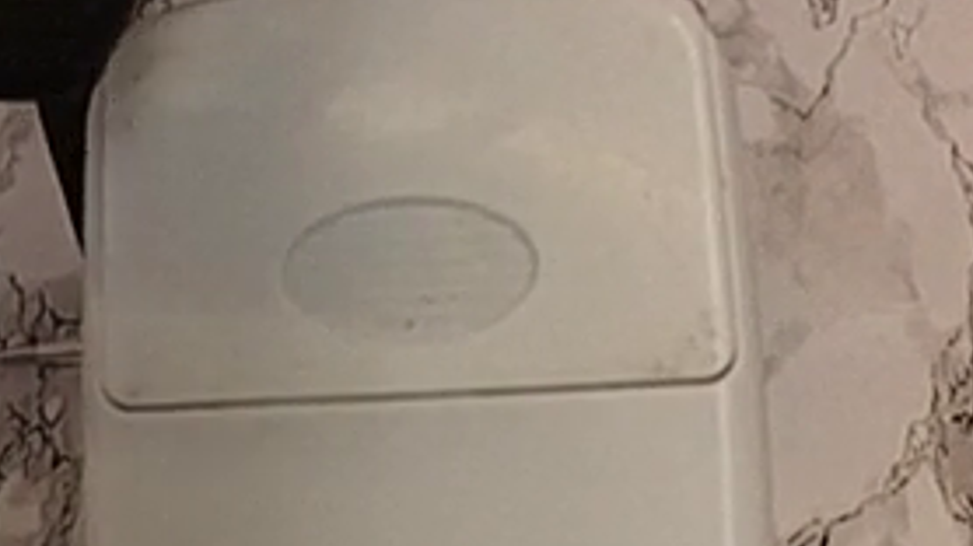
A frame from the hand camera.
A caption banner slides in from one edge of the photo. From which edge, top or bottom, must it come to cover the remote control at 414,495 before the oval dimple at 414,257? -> Bottom
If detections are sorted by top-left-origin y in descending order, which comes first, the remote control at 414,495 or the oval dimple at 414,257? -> The remote control
